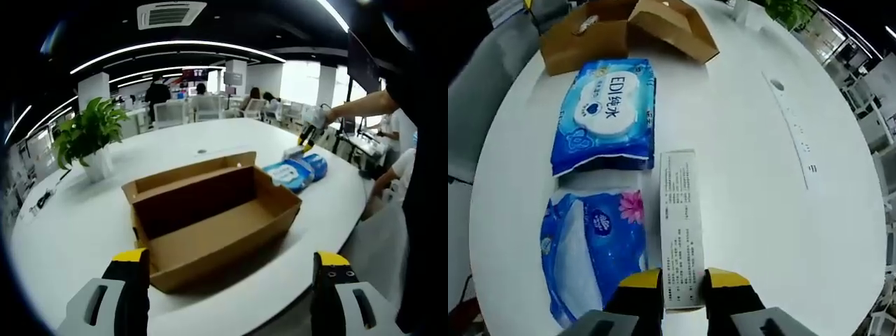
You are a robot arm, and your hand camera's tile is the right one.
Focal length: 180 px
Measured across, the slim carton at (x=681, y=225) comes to 2.7 cm.
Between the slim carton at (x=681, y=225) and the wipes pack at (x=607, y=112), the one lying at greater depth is the wipes pack.
